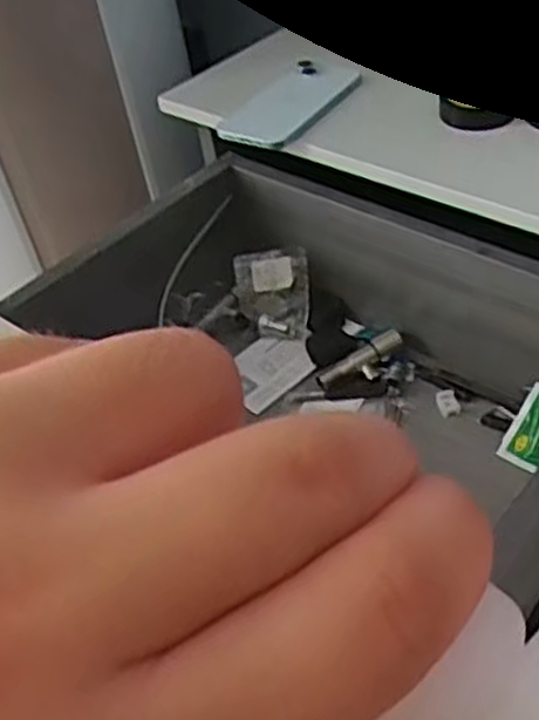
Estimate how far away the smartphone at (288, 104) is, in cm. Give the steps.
Edges: (246, 145), (352, 65)
Real size across the line of sight ≈ 11.7 cm
Size in pixels = √((352 - 246)² + (145 - 65)²) = 133 px
Focal length ≈ 810 px
Distance = focal length × real size / size in pixels = 810 × 11.7 / 133 = 71.3 cm
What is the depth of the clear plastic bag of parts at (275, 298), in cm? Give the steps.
Edges: (271, 249), (271, 336)
Real size across the line of sight ≈ 8.4 cm
Size in pixels = 336 - 249 = 87 px
Distance = focal length × real size / size in pixels = 810 × 8.4 / 87 = 78.2 cm
